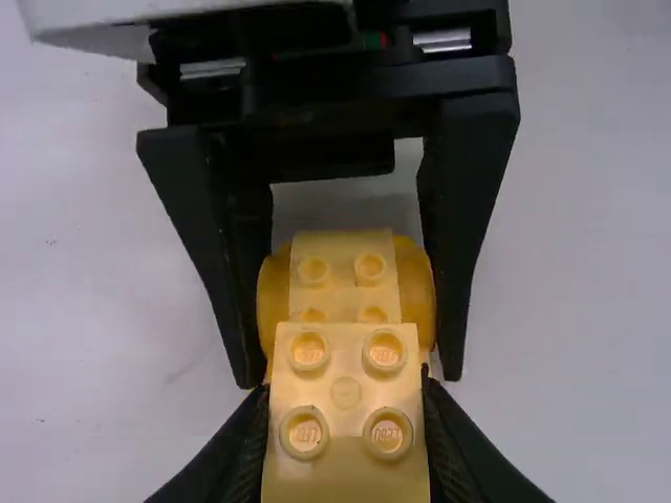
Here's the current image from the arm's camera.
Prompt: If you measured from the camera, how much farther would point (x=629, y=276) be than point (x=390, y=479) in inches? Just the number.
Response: 3

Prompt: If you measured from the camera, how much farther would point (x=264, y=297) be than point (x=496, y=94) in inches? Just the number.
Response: 1

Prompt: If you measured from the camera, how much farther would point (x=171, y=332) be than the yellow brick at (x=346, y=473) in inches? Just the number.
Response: 3

